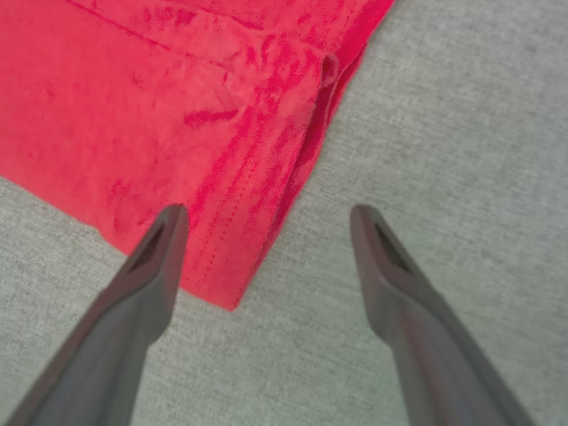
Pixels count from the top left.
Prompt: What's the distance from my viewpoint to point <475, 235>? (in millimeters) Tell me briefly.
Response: Relative to the camera, point <475, 235> sits at a depth of 143 mm.

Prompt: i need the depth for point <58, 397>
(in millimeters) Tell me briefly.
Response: From the viewpoint of this photo, point <58, 397> is 60 mm away.

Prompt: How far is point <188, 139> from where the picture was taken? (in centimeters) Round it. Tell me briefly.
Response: Point <188, 139> appears at a camera distance of 14 cm.

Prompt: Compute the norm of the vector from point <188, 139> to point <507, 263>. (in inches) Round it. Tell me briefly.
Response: distance from point <188, 139> to point <507, 263> is roughly 5 in

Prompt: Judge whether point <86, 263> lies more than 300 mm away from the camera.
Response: no

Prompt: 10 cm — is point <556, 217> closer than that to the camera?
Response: no

